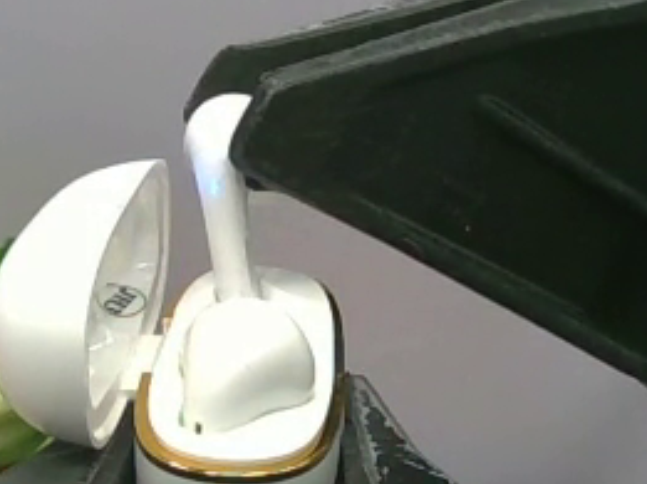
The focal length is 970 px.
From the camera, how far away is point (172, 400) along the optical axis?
10.9cm

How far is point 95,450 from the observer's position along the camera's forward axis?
104mm

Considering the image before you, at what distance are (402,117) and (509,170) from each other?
0.020m

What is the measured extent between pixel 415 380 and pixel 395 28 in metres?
0.663

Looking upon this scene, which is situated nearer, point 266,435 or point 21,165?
point 266,435

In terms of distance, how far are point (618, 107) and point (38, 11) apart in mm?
719

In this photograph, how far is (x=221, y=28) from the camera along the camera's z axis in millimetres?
747

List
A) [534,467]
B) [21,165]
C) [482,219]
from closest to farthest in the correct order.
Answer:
[482,219]
[534,467]
[21,165]

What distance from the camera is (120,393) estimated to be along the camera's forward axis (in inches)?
4.40

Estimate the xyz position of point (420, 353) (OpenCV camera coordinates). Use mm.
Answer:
(77, 89, 780)

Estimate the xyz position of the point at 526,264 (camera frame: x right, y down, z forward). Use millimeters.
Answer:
(32, 3, 152)

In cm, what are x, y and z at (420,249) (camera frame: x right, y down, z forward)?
(1.4, 0.1, 14.2)

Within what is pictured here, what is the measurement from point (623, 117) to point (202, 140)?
0.065 m

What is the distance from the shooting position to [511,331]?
75.2 centimetres

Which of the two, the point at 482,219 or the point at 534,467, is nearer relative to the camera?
the point at 482,219

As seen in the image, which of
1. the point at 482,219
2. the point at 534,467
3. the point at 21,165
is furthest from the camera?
the point at 21,165

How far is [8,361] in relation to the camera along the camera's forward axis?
9.8 cm

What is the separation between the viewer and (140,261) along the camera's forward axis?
4.97 inches

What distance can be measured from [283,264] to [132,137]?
0.538 ft

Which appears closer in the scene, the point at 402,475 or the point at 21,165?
the point at 402,475

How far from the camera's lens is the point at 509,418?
2.548 ft

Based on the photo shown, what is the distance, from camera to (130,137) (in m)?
0.799
